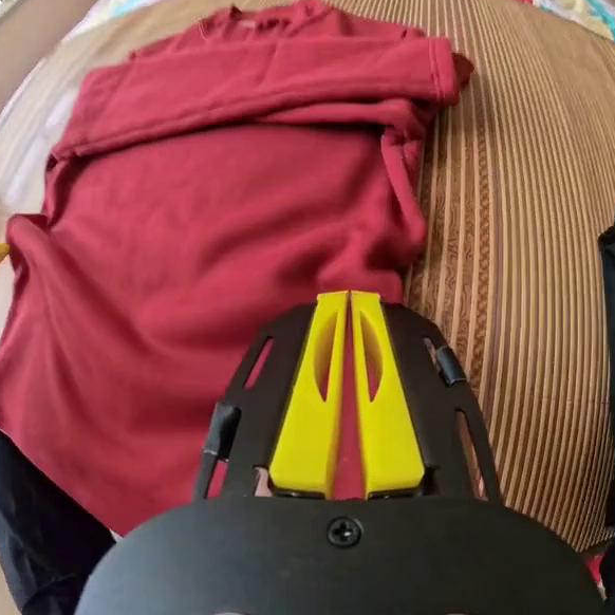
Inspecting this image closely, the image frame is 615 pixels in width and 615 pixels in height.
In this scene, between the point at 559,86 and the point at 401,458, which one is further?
the point at 559,86

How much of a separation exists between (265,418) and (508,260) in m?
0.229

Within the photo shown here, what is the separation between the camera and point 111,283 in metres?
0.241

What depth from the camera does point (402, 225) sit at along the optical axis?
0.208 m

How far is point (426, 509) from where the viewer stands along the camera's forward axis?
0.046 meters

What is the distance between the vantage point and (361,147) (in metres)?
0.225

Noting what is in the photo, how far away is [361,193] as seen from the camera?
0.720 ft

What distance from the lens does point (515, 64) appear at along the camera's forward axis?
0.814 feet

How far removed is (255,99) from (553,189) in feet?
0.985

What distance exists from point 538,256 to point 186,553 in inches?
11.26

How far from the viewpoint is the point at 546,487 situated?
0.536ft

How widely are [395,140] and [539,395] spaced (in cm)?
24.1

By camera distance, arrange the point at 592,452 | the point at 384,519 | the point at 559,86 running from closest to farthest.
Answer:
1. the point at 384,519
2. the point at 592,452
3. the point at 559,86

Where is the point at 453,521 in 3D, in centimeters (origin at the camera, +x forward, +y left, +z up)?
(4.2, -2.6, -4.0)

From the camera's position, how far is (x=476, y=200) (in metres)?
0.221

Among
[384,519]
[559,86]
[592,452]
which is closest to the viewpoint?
[384,519]

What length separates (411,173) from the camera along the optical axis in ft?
0.733

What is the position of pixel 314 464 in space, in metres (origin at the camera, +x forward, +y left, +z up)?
(0.063, -0.001, -0.036)

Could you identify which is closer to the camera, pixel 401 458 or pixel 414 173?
pixel 401 458

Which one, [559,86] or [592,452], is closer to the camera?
[592,452]

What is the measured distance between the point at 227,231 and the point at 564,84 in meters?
0.474

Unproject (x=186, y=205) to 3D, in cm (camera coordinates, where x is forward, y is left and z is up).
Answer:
(23.9, 10.6, 8.7)

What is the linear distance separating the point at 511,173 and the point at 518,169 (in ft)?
0.036
